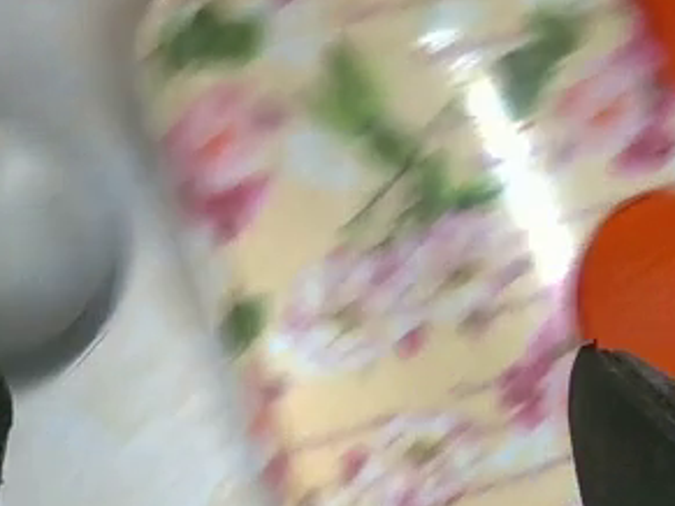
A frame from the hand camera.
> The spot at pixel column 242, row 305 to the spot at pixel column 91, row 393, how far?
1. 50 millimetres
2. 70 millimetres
1. 50 millimetres
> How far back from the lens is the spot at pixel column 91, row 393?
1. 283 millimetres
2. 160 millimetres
1. 283 millimetres
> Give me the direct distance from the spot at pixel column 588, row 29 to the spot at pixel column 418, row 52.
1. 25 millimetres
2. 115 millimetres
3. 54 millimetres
3. 54 millimetres
